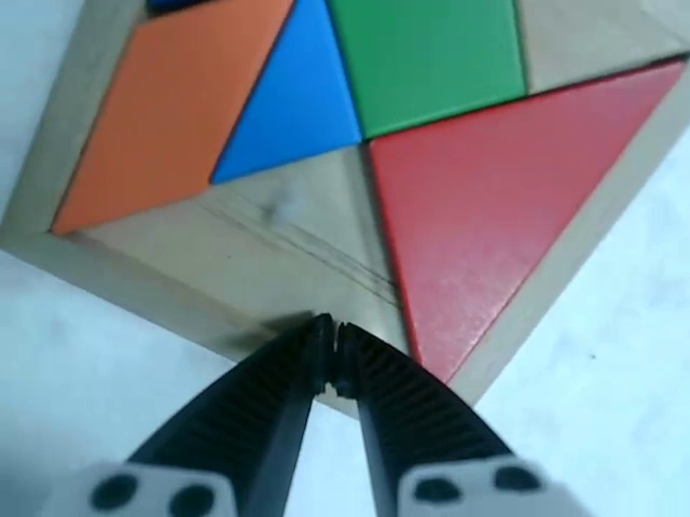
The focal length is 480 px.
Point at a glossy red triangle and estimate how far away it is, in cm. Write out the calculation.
Pixel: (507, 206)
Edge pixels: (431, 124), (566, 225)
Size in pixels = √((566 - 431)² + (225 - 124)²) = 169 px
Physical size ≈ 4.7 cm
Depth = focal length × physical size / size in pixels = 480 × 4.7 / 169 = 13.3 cm
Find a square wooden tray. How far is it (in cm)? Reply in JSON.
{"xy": [141, 282], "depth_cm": 13.5}
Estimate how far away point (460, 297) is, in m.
0.139
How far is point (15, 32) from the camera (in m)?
0.111
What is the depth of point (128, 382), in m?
0.143
